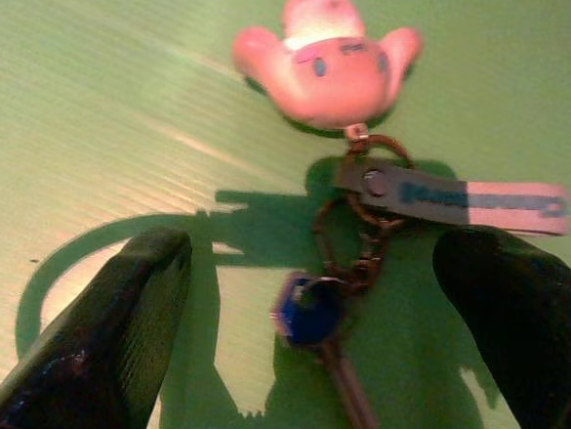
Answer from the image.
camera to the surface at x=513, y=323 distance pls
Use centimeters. about 7.1 centimeters
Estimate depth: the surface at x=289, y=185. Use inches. about 4.5 inches
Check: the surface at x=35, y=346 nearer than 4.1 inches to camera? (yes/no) yes
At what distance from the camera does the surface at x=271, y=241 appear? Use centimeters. about 11.3 centimeters
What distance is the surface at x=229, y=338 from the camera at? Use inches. about 4.2 inches
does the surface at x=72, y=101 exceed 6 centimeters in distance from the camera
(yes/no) yes
